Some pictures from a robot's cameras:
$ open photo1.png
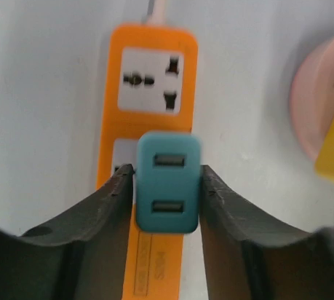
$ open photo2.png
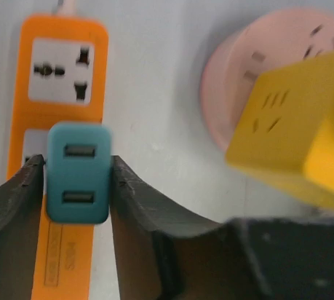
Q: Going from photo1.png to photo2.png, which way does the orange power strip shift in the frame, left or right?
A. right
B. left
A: B
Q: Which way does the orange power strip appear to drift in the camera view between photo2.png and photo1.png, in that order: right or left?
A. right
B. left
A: A
